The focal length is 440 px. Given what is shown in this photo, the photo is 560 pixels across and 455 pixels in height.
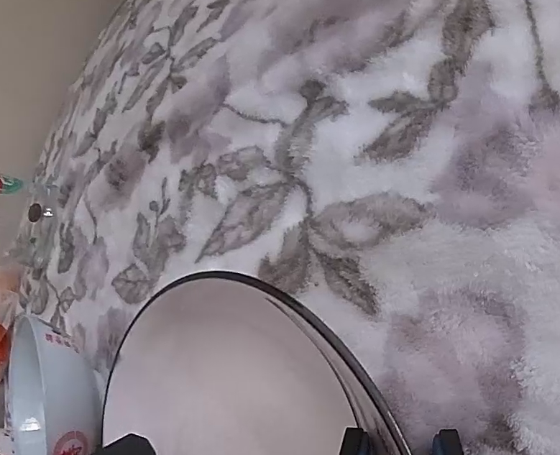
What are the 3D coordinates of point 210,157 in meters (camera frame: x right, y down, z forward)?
(-0.035, -0.035, 0.216)

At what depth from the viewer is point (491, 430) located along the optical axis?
9.9 centimetres

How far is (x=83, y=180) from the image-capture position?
355 mm

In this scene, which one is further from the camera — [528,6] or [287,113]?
[287,113]

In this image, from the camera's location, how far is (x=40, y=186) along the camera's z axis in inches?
15.54

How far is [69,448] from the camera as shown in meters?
0.203

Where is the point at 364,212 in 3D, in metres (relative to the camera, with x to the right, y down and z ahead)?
(0.028, -0.005, 0.145)

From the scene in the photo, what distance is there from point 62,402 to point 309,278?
15.8 cm

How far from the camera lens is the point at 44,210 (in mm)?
386

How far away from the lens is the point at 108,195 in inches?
11.65

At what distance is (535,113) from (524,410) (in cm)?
8.6

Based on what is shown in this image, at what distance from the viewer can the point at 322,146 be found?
0.544ft

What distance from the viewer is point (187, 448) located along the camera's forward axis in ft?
0.580

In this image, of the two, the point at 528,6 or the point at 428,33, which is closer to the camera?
the point at 528,6

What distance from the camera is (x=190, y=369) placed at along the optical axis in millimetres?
177

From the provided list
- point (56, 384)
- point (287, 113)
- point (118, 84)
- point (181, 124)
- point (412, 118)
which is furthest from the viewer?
point (118, 84)

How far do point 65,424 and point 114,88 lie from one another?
0.274 m

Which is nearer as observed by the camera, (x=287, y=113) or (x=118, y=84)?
(x=287, y=113)

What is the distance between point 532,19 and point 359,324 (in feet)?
0.392

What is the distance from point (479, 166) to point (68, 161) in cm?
39.7

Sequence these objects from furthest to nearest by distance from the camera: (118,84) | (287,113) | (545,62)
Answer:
(118,84)
(287,113)
(545,62)

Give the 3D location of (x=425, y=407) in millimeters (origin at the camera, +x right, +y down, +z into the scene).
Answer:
(41, 51, 114)

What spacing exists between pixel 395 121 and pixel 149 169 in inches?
6.50
